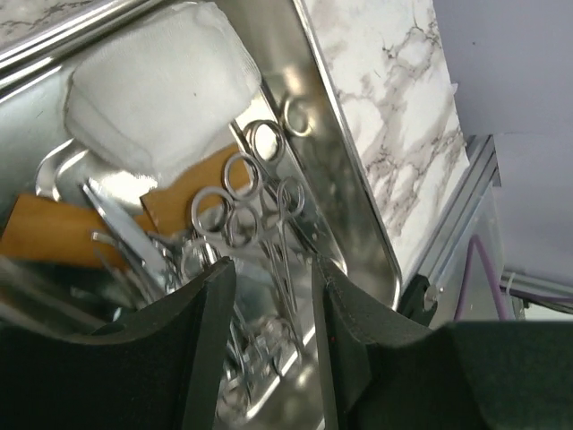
Looking at the point at [453, 131] and the point at [504, 270], the one further back is the point at [504, 270].
Looking through the camera, the point at [55, 397] is about 4.0 centimetres away.
The z-distance from the camera to the point at [18, 146] is 12.8 centimetres.
The point at [286, 268] appears at a camera distance of 23.4 centimetres.
The point at [247, 206] lies at roughly 20.4 centimetres from the camera.
